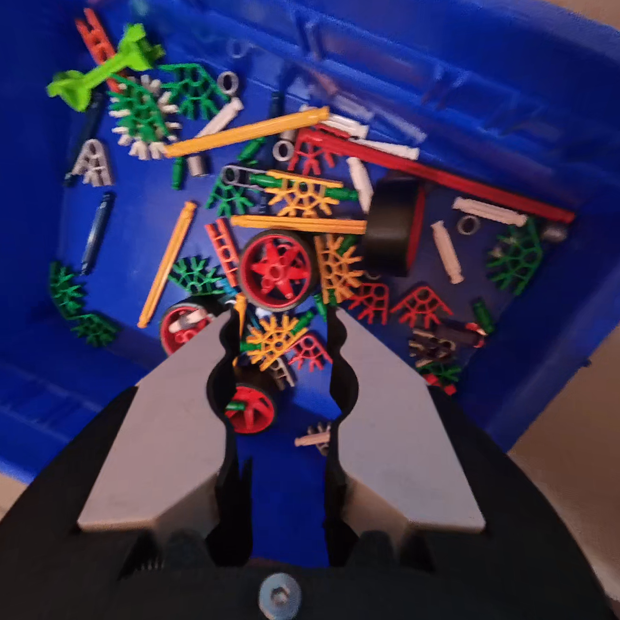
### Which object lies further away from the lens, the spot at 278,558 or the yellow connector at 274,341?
yellow connector at 274,341

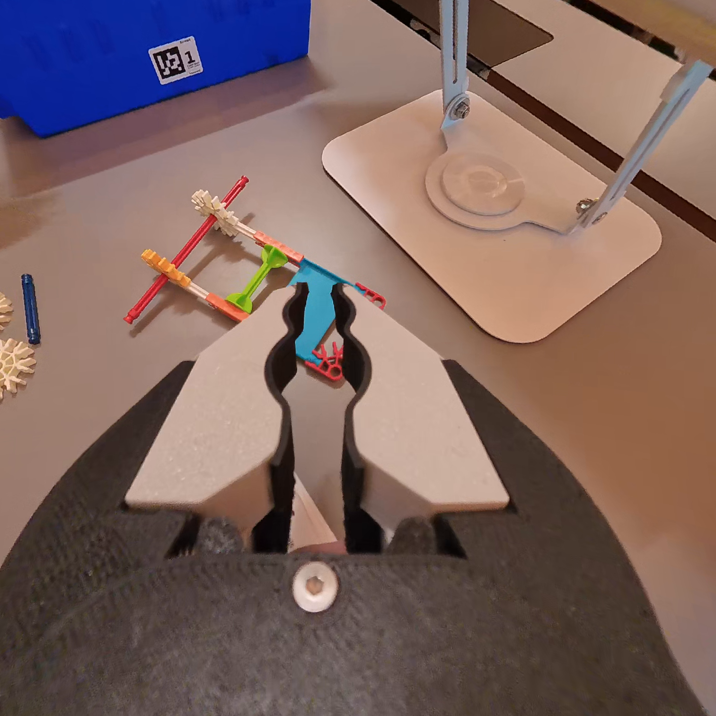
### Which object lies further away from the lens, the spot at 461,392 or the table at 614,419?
table at 614,419

